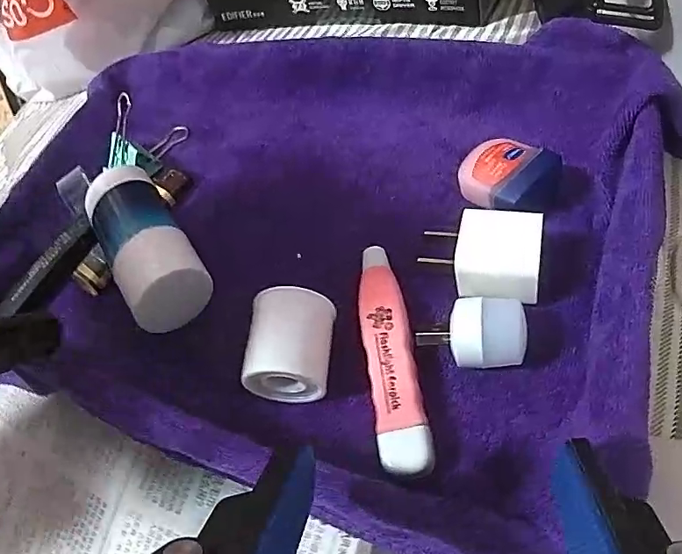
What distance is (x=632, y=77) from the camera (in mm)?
191

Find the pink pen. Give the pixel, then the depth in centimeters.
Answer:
(390, 351), 17.6 centimeters

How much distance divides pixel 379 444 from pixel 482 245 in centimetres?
7.3

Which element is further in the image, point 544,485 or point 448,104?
point 448,104

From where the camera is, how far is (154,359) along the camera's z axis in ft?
0.716

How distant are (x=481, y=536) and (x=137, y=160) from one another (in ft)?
0.832

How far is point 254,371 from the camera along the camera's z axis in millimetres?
171

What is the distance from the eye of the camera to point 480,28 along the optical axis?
313 mm

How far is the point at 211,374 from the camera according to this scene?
0.206 meters

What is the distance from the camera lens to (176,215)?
0.876ft

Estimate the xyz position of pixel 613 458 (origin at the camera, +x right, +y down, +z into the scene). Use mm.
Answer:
(68, 46, 118)

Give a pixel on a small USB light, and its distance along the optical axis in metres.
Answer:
(485,331), 0.160 metres

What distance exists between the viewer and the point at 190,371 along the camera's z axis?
21.0cm

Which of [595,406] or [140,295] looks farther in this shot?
[140,295]

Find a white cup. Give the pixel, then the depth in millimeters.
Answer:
[286, 343], 173 millimeters

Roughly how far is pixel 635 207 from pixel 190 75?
0.266 m

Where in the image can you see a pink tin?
(502, 169)

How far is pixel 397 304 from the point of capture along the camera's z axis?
7.36 inches

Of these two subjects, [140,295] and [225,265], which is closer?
[140,295]

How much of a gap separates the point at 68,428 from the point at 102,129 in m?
0.193

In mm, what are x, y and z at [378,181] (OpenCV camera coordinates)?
(16, -43, 241)

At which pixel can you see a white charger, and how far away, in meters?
(498,253), 0.171 meters
